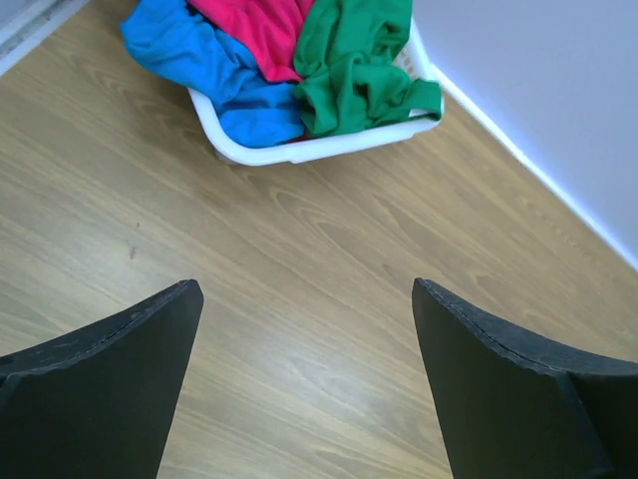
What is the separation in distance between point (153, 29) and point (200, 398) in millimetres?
304

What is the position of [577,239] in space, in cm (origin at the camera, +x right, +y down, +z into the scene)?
(43.9, -0.9, 66.3)

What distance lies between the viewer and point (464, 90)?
1.967ft

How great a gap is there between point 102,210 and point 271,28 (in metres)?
0.216

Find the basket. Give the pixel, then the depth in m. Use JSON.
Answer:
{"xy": [299, 152], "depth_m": 0.325}

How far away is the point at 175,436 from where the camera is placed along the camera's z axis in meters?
0.336

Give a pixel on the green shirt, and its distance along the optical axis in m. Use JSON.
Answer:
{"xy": [351, 65], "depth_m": 0.334}

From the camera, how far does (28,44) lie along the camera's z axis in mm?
347

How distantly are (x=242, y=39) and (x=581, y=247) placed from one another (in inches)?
25.28

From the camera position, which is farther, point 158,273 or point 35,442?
point 158,273

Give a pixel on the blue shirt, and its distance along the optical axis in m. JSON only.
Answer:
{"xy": [189, 55], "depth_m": 0.280}

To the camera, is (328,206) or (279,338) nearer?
(279,338)

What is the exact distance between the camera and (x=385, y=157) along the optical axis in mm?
506

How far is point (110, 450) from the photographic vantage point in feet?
0.286

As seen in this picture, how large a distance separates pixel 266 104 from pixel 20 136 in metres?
0.211

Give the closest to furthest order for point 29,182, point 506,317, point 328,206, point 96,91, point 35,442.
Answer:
point 35,442, point 29,182, point 96,91, point 328,206, point 506,317

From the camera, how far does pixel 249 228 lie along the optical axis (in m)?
0.404

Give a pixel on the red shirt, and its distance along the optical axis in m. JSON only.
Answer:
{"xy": [261, 30], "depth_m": 0.321}

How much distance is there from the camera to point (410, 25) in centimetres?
39.6

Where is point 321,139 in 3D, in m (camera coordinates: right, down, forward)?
(0.000, -0.092, 0.340)

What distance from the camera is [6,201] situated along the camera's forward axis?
0.315 meters
